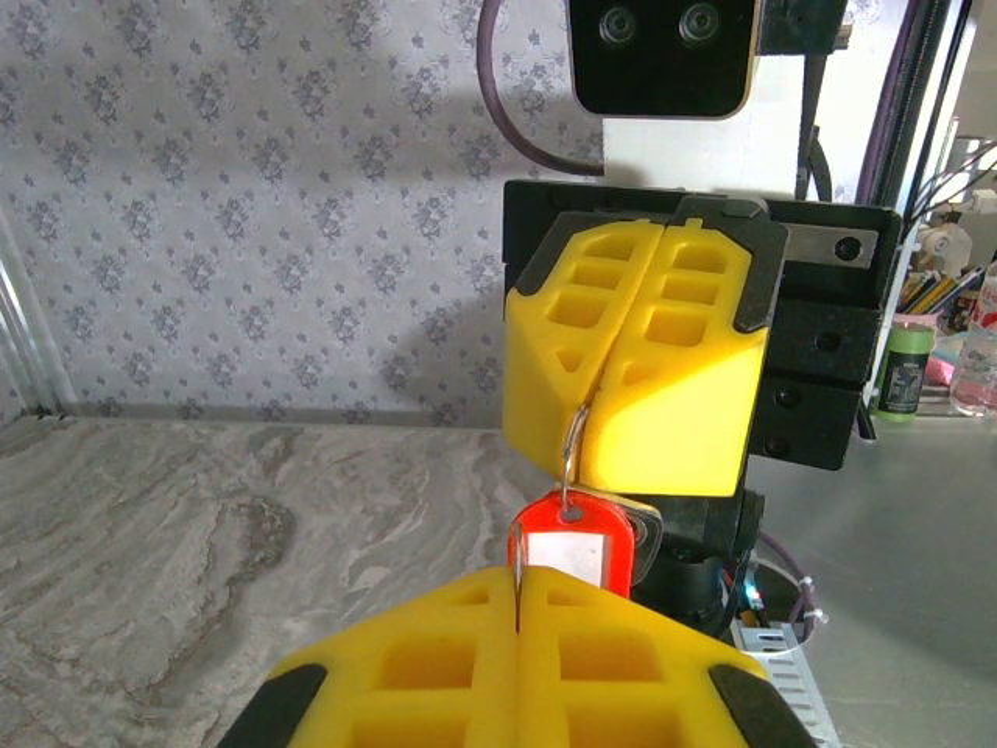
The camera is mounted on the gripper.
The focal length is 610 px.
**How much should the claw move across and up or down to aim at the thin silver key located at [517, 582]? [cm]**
Just 0.0 cm to the right and 1.1 cm up.

